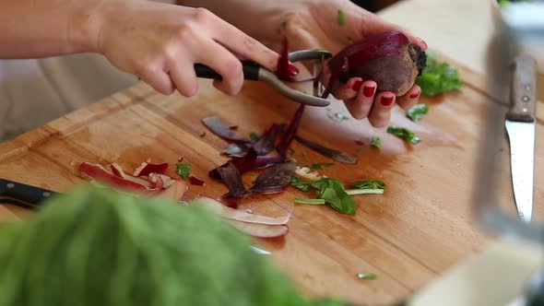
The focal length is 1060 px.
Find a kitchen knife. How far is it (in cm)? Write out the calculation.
Position in the image: (523, 133)
Edges: (523, 55), (523, 219)
Size in pixels = 219 − 55 = 164 px
Actual size ≈ 14.0 cm
Depth = focal length × actual size ÷ size in pixels = 1060 × 14.0 ÷ 164 = 90.5 cm
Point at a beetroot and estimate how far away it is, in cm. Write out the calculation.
Position in the image: (379, 63)
Edges: (328, 66), (426, 58)
Size in pixels = √((426 − 328)² + (66 − 58)²) = 98 px
Actual size ≈ 8.3 cm
Depth = focal length × actual size ÷ size in pixels = 1060 × 8.3 ÷ 98 = 89.8 cm
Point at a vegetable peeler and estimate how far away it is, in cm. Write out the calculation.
Position in the image: (277, 82)
Edges: (195, 71), (317, 79)
Size in pixels = √((317 − 195)² + (79 − 71)²) = 122 px
Actual size ≈ 10.2 cm
Depth = focal length × actual size ÷ size in pixels = 1060 × 10.2 ÷ 122 = 88.6 cm
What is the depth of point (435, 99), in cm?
99.8
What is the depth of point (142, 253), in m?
0.57
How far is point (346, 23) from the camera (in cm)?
96.8
